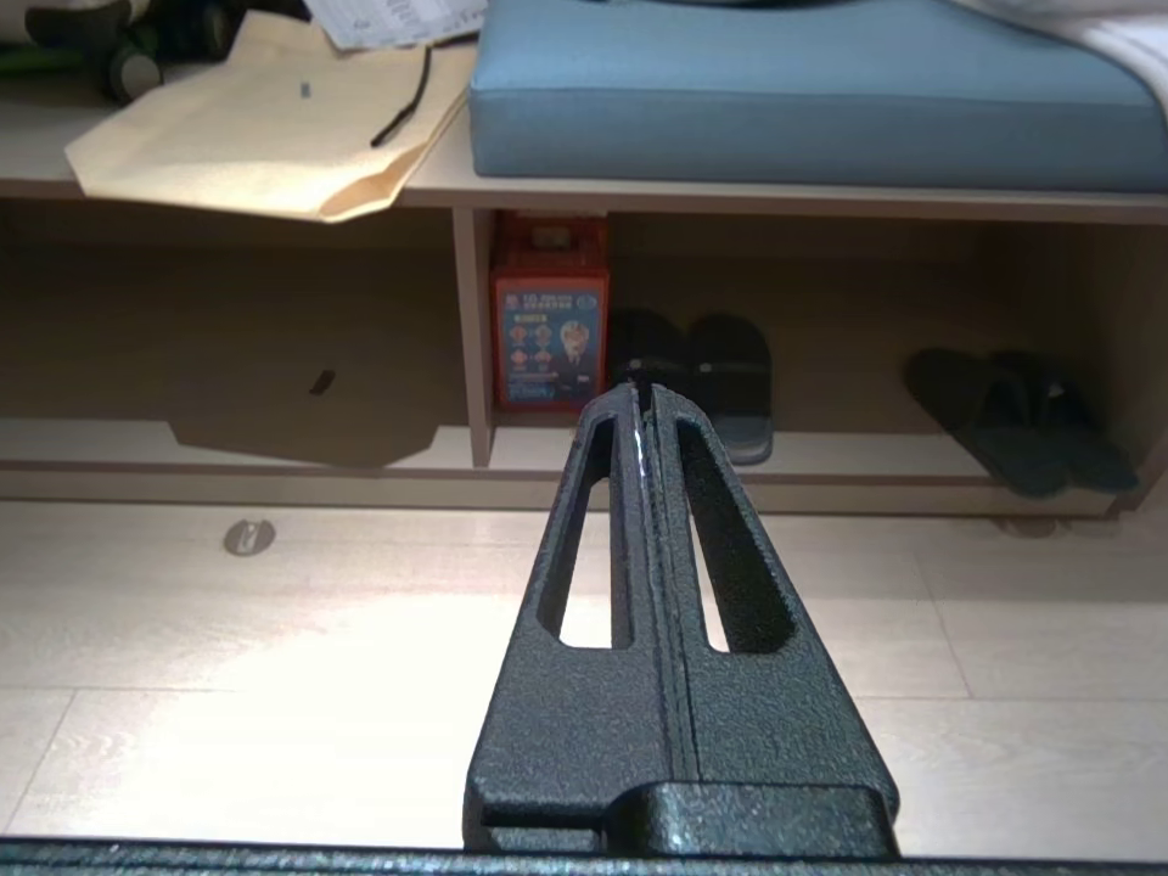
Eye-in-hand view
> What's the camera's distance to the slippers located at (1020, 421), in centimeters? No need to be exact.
98
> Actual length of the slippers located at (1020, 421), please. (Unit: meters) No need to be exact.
0.27
